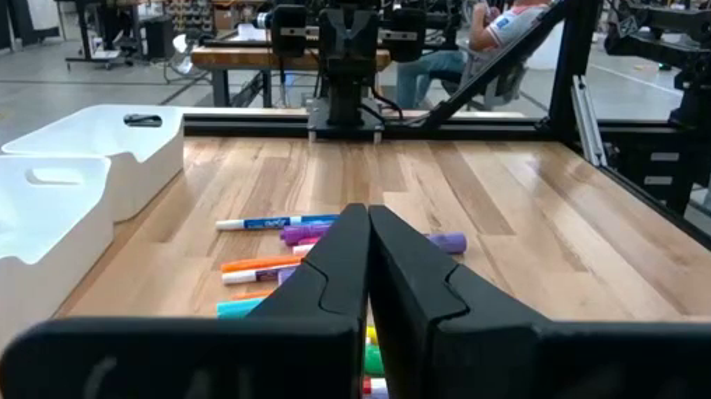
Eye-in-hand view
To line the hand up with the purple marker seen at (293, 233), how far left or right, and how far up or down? 5 cm left, 18 cm down
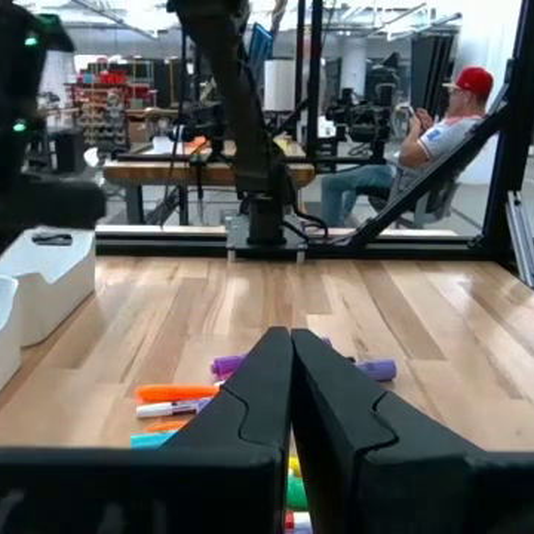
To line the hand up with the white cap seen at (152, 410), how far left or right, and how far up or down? 9 cm left, 18 cm down
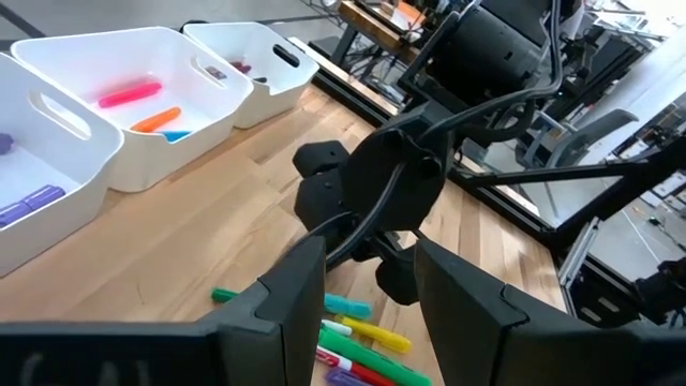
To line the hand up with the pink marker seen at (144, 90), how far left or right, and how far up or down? 26 cm left, 3 cm up
